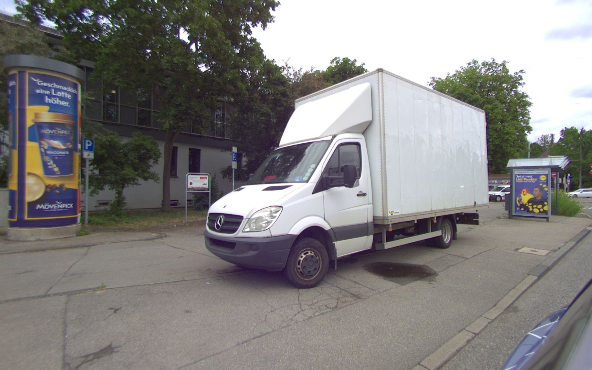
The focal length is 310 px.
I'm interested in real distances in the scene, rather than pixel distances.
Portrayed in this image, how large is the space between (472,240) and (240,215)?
21.8 feet

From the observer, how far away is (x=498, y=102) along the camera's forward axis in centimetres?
3522

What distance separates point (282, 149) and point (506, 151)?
41.7 m

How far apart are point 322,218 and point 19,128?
24.5 ft

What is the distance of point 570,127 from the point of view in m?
65.7

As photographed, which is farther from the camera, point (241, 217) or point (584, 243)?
point (584, 243)

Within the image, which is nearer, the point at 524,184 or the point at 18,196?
the point at 18,196

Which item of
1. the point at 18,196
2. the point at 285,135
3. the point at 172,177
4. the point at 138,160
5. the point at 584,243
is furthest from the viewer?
the point at 172,177

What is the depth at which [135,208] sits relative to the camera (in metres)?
16.0

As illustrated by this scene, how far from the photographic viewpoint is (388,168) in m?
5.23

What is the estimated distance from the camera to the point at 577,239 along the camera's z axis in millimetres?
8572

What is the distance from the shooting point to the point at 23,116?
7111mm

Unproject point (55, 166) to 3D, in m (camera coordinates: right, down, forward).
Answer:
(-5.70, -0.35, 7.38)

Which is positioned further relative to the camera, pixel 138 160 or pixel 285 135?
pixel 138 160

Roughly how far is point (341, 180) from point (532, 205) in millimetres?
13101

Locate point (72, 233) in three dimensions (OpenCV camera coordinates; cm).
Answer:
(-552, 127, 769)

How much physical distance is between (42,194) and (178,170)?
36.1 feet

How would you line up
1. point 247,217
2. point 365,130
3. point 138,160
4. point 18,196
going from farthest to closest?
point 138,160, point 18,196, point 365,130, point 247,217

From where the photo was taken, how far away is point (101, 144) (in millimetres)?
11163

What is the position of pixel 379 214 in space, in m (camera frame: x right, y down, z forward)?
(1.52, 0.56, 5.31)

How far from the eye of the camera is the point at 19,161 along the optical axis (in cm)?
710

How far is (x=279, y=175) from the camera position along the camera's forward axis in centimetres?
525

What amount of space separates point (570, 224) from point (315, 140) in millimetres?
12272
